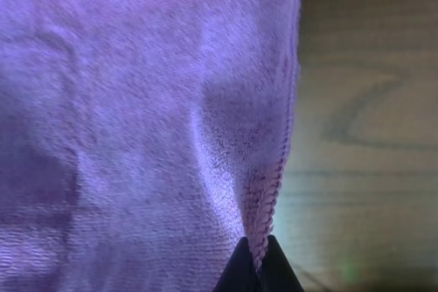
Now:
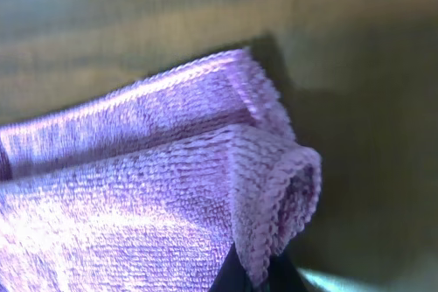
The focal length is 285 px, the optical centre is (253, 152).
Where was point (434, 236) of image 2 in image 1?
out of view
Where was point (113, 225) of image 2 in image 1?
out of view
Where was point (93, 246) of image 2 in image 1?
out of view
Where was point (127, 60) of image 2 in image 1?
out of view
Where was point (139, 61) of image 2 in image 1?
out of view
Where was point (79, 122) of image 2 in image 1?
out of view
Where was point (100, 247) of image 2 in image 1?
out of view
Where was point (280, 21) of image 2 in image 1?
out of view
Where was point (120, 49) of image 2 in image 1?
out of view
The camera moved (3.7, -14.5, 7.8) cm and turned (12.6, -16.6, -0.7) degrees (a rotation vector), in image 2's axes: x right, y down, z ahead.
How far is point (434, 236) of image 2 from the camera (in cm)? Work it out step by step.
Match in image 1: out of view, so can't triangulate
Estimated depth: about 7.9 cm
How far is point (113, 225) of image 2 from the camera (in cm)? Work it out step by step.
Match in image 1: out of view, so can't triangulate
Estimated depth: about 11.6 cm
